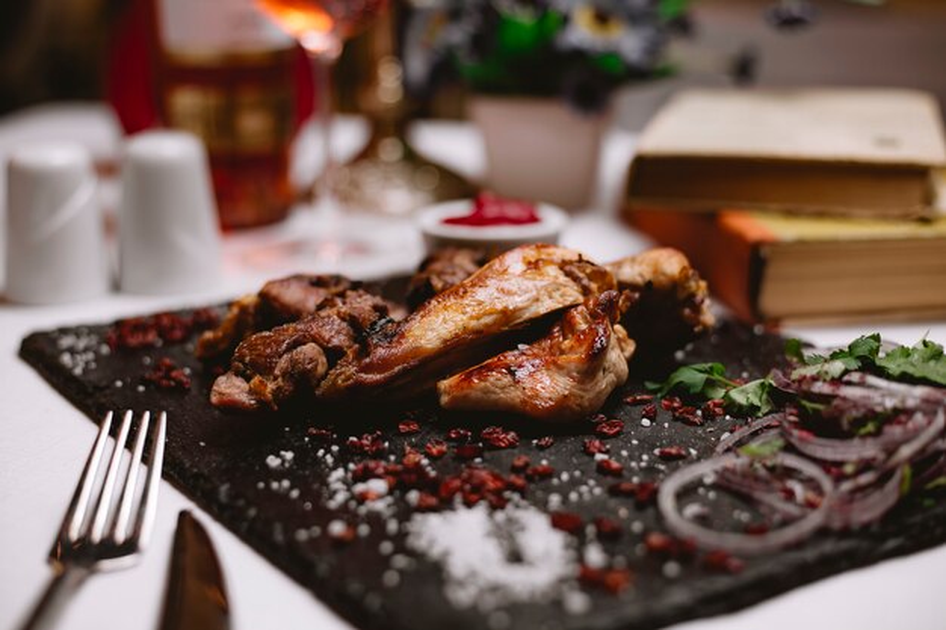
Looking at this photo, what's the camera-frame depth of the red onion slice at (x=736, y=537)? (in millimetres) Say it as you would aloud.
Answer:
four hundred seventy-four millimetres
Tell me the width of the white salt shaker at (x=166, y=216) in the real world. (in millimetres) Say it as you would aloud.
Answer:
forty-three millimetres
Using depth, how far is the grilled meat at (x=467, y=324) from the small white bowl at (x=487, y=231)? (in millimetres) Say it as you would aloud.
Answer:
one hundred forty-five millimetres
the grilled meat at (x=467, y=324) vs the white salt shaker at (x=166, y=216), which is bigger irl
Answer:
the grilled meat
